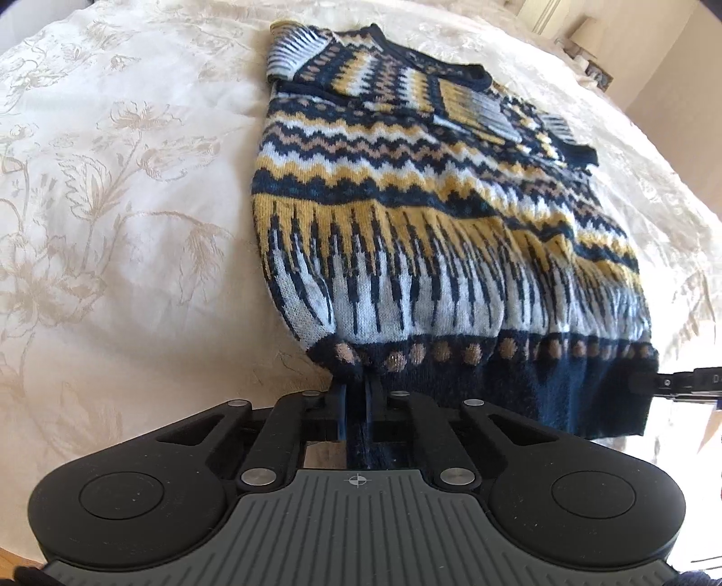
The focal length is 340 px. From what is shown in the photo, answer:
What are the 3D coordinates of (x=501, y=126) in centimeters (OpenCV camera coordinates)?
(14.9, -19.0, 30.8)

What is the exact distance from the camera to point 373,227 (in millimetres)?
182

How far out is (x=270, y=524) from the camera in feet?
0.157

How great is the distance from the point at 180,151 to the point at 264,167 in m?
0.060

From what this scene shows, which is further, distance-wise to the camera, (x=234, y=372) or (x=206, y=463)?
(x=234, y=372)

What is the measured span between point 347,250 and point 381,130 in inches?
5.41

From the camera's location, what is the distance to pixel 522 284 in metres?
0.192

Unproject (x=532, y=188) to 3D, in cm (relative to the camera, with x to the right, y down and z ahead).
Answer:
(15.4, -10.5, 27.0)

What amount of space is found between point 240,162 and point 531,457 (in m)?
0.210

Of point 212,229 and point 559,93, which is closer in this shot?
point 212,229

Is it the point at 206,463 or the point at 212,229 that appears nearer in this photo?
the point at 206,463

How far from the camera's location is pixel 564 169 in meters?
0.341

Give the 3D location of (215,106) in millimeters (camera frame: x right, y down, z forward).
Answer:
(-113, -151, 210)

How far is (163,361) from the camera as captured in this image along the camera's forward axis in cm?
14.7

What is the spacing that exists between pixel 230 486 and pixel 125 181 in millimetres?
184

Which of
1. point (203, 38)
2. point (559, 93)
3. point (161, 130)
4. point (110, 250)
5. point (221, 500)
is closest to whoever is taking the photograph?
point (221, 500)

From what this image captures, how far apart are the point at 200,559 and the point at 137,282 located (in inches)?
5.88

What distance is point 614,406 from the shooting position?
0.187m

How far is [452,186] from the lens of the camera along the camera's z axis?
0.226 metres

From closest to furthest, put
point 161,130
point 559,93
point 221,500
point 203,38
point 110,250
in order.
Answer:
point 221,500
point 110,250
point 161,130
point 203,38
point 559,93

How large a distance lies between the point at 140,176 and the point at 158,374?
116 millimetres

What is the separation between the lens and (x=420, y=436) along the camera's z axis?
0.076m

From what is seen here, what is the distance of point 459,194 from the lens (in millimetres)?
224
